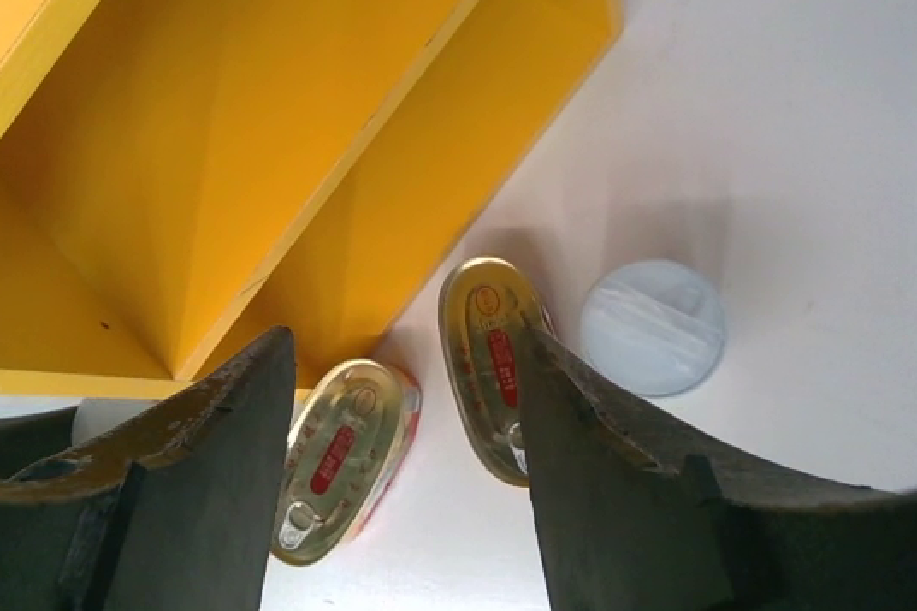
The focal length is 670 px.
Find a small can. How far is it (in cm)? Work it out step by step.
Pixel: (349, 438)
Edges: (287, 562), (386, 365)
Apparent size = √((386 − 287)² + (562 − 365)²) = 220 px
Physical size ≈ 14.7 cm
Distance = focal length × physical size / apparent size = 670 × 14.7 / 220 = 44.8 cm
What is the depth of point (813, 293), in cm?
40.4
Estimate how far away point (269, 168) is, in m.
0.330
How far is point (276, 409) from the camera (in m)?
0.126
